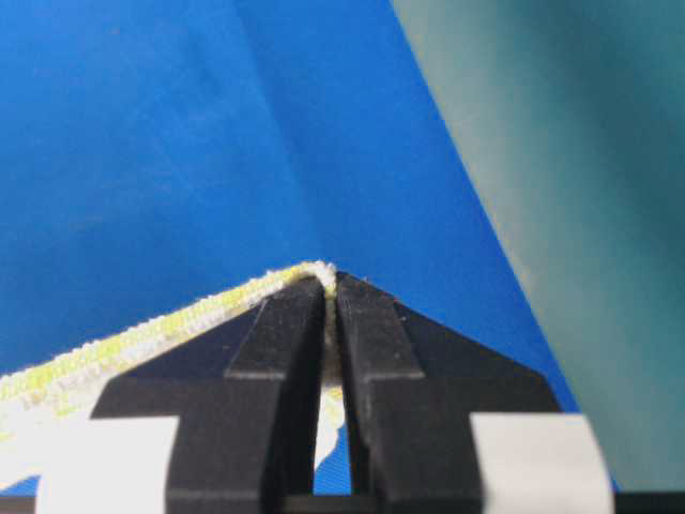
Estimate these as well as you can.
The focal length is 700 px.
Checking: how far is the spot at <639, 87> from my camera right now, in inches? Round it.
~13 in

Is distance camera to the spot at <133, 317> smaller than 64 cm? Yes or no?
Yes

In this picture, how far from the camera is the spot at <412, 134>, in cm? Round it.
~32 cm

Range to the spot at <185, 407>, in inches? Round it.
~3 in

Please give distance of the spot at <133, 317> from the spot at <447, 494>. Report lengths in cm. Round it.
~23 cm

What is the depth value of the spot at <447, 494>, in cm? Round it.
~7 cm

